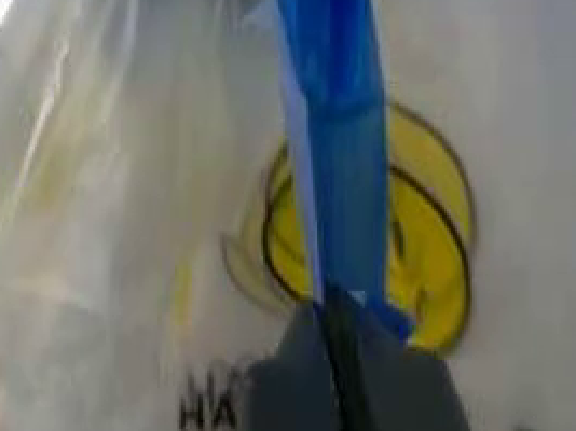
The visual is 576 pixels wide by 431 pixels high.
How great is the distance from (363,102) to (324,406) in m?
0.057

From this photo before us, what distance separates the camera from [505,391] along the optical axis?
0.626ft

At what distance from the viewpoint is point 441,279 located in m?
0.206

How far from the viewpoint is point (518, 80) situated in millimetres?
168

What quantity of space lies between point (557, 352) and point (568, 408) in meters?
0.011

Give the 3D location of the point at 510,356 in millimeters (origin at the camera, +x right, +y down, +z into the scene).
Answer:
(59, 29, 187)

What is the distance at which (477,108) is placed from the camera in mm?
182

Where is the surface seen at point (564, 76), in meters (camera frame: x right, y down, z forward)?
(0.059, -0.022, 0.155)

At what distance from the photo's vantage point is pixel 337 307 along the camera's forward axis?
134 mm

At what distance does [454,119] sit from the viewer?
19.1cm

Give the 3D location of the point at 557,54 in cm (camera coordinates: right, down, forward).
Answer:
(5.7, -2.5, 15.6)

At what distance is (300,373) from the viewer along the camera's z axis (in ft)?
0.383

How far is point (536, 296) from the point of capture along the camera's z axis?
17.5 cm

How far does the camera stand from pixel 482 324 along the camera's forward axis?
0.640 feet
